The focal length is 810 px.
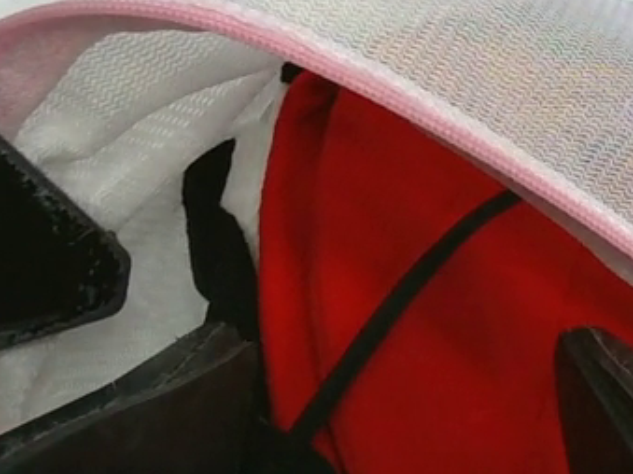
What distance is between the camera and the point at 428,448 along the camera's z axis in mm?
170

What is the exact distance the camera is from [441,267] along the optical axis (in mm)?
179

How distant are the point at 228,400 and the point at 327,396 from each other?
0.041 meters

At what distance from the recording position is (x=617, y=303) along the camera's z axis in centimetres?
17.1

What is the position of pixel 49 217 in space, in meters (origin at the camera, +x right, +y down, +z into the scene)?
(-0.040, -0.003, 0.130)

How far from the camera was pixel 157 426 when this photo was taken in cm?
10.1

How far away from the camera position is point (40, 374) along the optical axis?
0.205 metres

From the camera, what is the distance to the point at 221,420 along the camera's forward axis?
13.1 centimetres

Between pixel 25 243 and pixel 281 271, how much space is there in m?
0.067

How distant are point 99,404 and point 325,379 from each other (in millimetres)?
77

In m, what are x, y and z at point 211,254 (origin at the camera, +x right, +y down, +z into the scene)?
(-0.025, 0.005, 0.210)

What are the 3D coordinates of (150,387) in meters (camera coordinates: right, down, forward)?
(-0.021, 0.020, 0.110)

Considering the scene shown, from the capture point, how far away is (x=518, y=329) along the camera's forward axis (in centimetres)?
17.5

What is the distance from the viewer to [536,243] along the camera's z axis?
0.586 feet

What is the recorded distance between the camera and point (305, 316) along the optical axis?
0.601 ft
